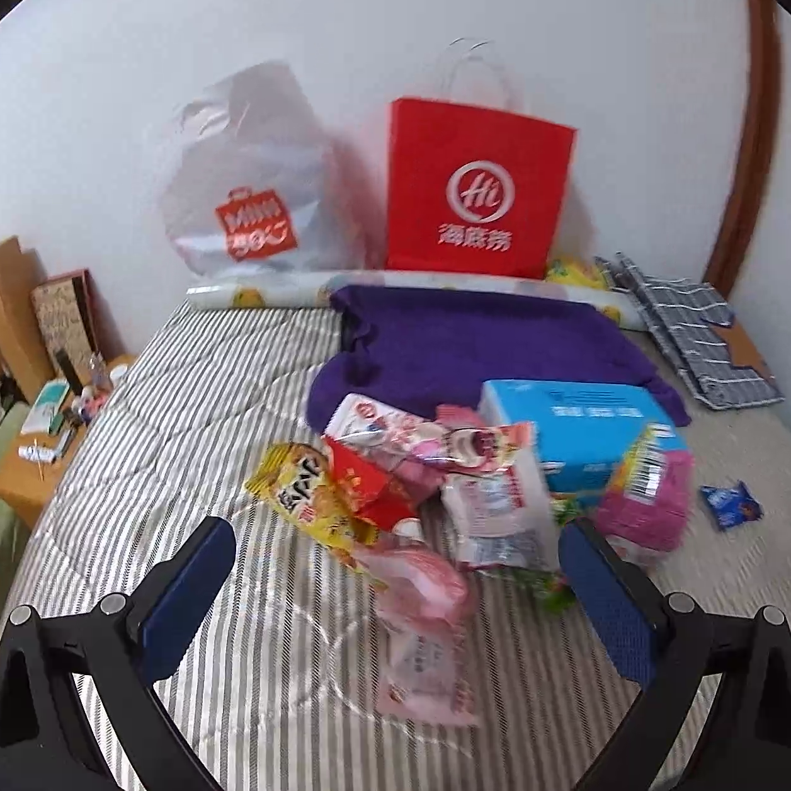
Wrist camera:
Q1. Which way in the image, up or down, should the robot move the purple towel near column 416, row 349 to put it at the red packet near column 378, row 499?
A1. down

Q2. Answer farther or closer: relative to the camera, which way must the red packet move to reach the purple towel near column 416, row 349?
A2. farther

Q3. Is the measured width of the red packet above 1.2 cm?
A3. yes

